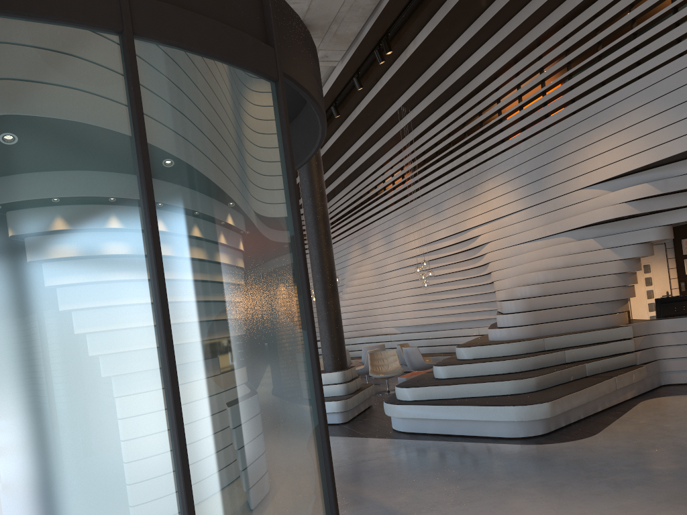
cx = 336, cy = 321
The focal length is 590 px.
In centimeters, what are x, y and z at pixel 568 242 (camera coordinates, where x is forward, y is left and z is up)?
(870, -341, 116)

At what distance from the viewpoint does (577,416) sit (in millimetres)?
6657

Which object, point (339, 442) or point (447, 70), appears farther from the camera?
point (447, 70)

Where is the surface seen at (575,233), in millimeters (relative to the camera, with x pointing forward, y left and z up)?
(8572, -3469, 1282)

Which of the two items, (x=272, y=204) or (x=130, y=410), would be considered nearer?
(x=130, y=410)

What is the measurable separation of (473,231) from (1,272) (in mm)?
10473

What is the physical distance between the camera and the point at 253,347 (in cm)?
193

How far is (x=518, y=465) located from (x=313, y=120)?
3.57 meters

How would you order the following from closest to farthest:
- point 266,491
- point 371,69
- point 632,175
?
point 266,491, point 632,175, point 371,69

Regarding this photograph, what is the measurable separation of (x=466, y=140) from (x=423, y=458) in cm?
725

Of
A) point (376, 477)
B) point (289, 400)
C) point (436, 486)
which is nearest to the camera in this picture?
point (289, 400)

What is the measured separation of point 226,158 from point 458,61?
9.40 metres

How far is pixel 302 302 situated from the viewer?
7.12 feet

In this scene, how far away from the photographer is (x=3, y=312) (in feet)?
4.90

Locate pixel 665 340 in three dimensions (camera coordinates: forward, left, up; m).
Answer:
(8.12, -4.51, -0.26)

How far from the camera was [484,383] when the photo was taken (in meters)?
6.85

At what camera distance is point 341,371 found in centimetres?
878

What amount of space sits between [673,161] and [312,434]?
7068 millimetres

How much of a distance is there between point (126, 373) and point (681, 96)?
7.27m

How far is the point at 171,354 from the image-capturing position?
1.69 m

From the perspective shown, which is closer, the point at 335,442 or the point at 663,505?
the point at 663,505

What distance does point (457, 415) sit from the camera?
6583 millimetres

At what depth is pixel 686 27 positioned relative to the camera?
257 inches
